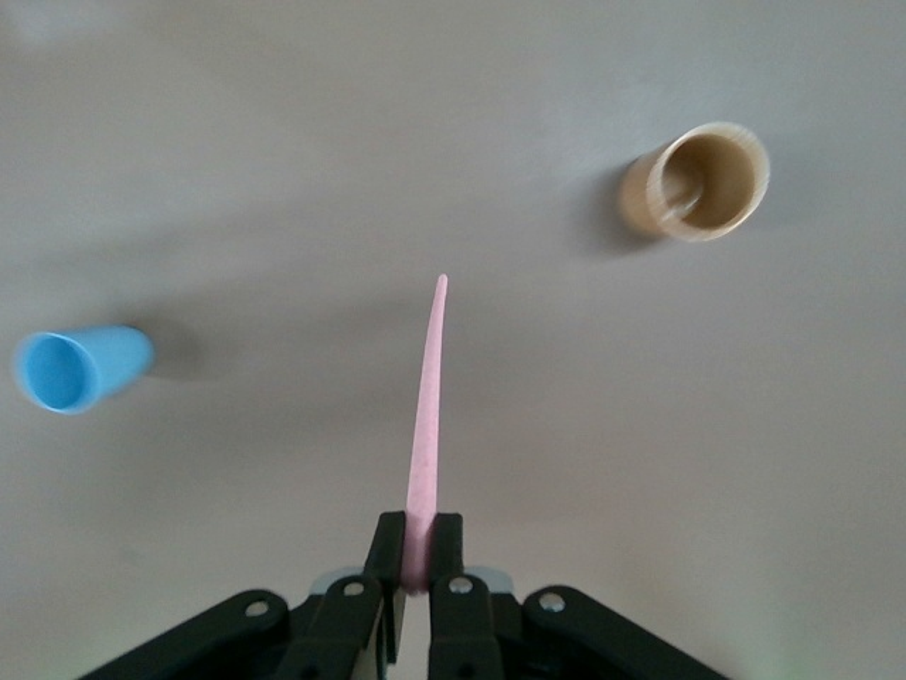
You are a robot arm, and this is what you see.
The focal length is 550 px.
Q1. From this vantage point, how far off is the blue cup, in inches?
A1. 21.9 inches.

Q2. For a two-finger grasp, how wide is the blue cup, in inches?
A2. 3.0 inches.

